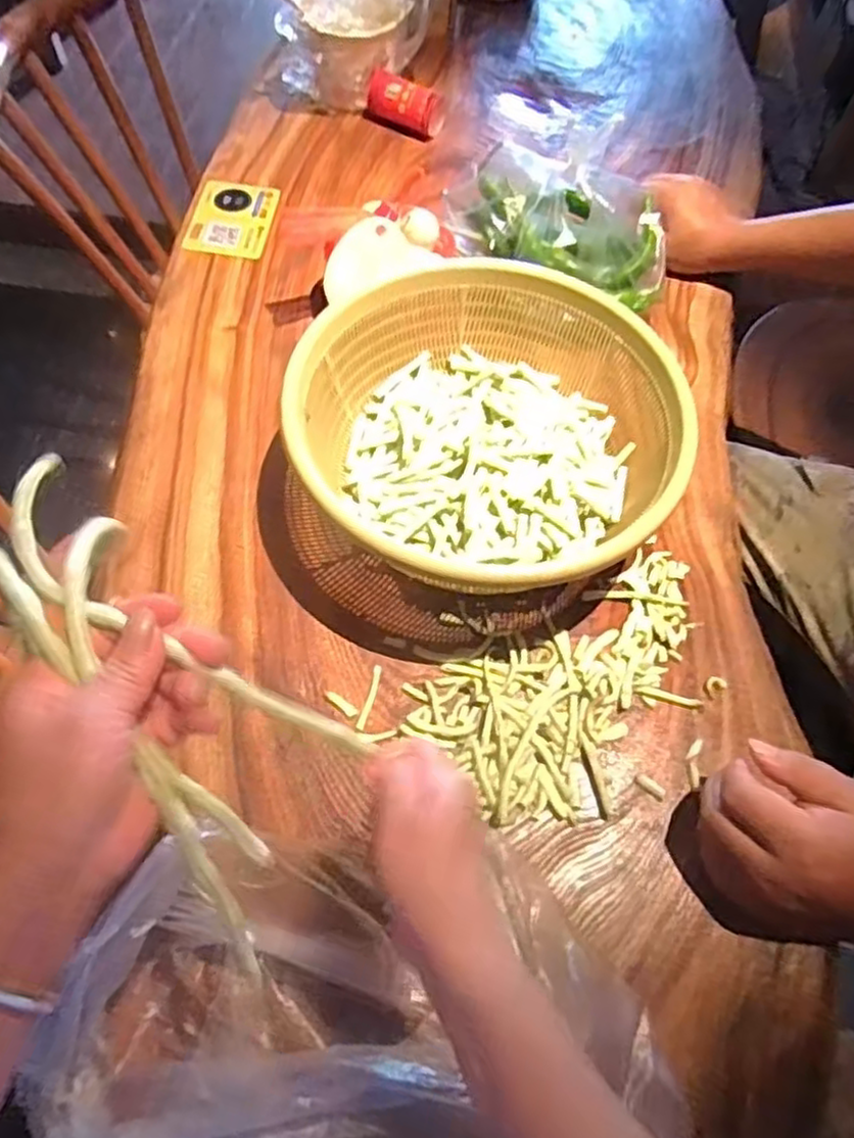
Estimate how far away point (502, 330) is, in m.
0.54
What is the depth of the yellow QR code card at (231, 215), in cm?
81.8
